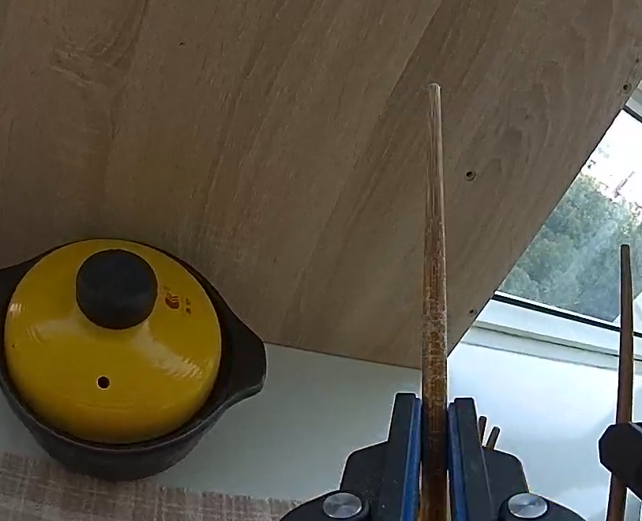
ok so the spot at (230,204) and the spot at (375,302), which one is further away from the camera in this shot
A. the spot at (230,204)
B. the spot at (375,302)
B
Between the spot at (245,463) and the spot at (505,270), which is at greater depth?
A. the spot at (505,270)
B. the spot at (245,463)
A
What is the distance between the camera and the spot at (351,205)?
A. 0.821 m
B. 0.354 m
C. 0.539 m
B
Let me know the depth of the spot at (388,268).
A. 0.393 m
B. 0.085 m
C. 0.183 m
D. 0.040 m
A
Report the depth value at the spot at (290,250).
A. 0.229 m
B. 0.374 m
B
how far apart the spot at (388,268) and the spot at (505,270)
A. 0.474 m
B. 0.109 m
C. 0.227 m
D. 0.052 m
B
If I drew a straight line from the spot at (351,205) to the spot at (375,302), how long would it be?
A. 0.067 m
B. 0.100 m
B
